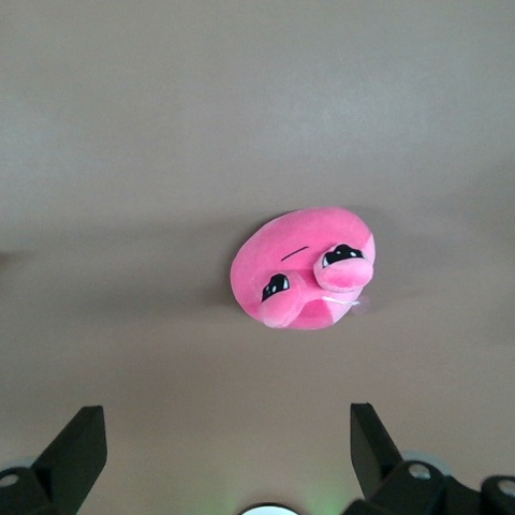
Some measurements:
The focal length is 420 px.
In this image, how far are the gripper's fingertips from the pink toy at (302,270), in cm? about 29.4 centimeters
